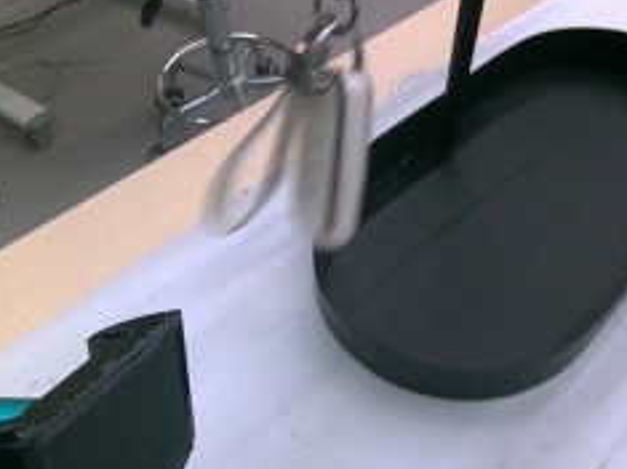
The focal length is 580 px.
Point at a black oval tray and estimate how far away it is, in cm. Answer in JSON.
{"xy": [513, 230], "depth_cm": 32.2}
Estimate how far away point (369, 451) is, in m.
0.252
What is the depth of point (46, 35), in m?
1.556
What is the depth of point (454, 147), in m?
0.359
